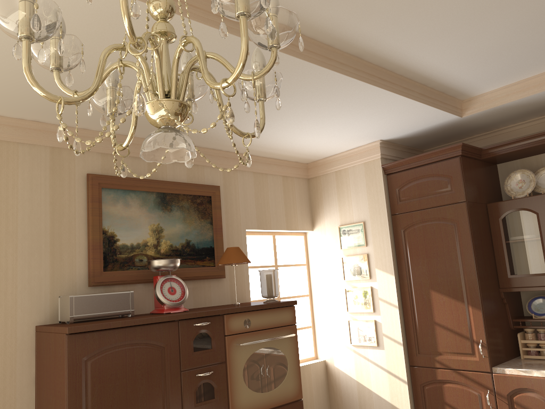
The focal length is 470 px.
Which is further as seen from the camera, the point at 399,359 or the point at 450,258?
the point at 399,359

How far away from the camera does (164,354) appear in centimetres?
254

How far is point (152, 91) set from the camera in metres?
0.76

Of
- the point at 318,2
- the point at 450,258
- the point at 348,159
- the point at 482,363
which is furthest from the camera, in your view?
the point at 348,159

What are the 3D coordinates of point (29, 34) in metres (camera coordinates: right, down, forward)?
(-0.36, -0.25, 0.70)

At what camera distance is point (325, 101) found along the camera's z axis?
2770mm

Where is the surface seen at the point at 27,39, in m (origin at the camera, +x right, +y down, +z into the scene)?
(-0.37, -0.25, 0.71)

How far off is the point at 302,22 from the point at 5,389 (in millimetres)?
2338

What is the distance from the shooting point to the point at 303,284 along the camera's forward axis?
4.24 m

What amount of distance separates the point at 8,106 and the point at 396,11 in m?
2.00

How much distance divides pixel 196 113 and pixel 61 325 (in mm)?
1374

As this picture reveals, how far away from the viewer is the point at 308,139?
3484mm

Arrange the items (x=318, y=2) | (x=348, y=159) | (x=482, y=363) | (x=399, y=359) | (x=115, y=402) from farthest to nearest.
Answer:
1. (x=348, y=159)
2. (x=399, y=359)
3. (x=482, y=363)
4. (x=115, y=402)
5. (x=318, y=2)

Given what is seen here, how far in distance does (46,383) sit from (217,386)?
0.90m

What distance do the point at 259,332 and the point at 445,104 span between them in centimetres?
190

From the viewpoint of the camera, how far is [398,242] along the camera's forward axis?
3.57 m

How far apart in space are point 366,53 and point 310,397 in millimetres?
2716

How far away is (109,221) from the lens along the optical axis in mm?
2932

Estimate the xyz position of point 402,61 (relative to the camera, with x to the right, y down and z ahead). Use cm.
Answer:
(70, -77, 256)

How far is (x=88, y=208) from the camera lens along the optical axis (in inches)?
112

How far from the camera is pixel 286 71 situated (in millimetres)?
2330

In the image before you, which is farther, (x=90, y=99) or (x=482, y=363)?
(x=482, y=363)

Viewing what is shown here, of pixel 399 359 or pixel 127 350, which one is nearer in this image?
pixel 127 350
